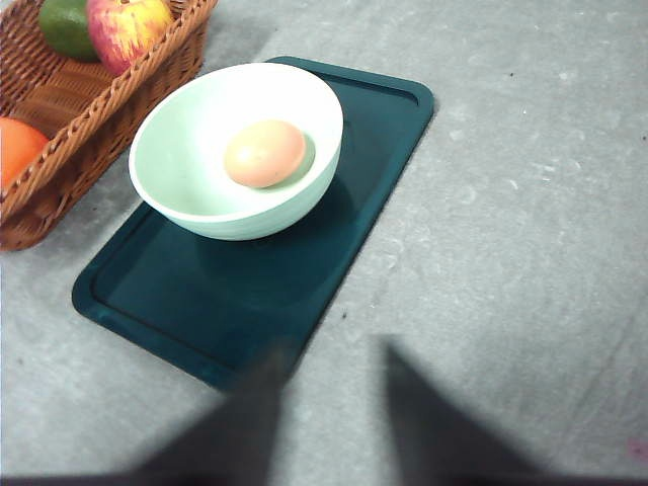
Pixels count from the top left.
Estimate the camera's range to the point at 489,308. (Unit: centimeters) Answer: 26.4 cm
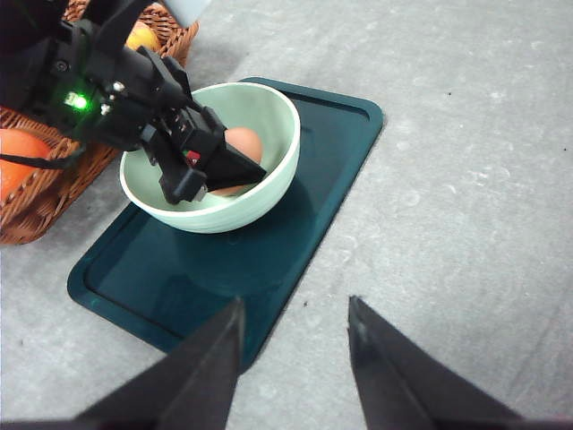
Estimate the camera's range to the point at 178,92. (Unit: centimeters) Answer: 24.6 cm
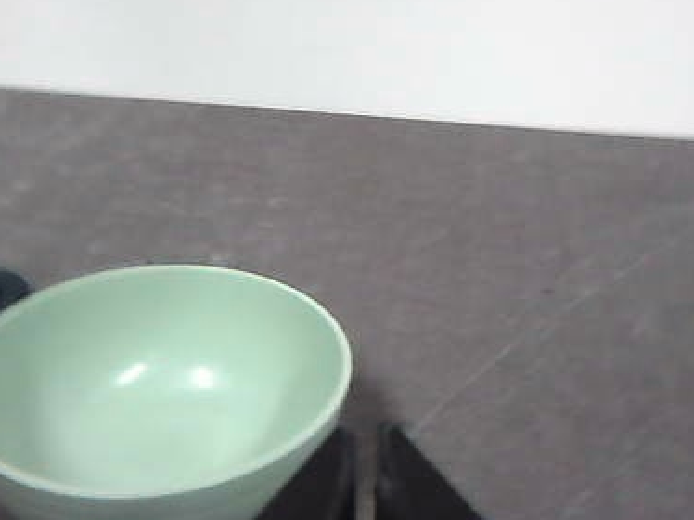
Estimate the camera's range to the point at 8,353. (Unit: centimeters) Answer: 32.2 cm
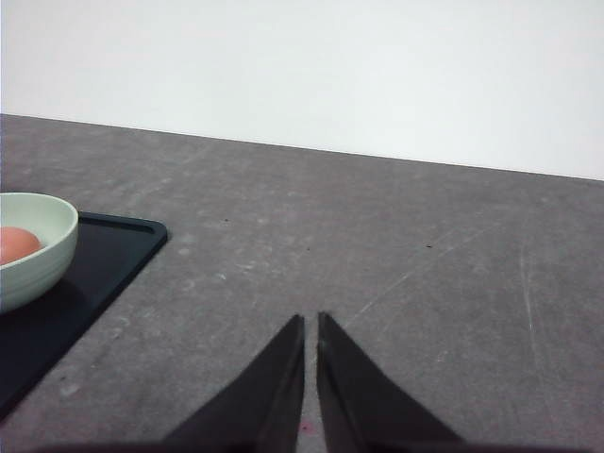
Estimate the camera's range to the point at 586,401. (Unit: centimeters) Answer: 28.9 cm
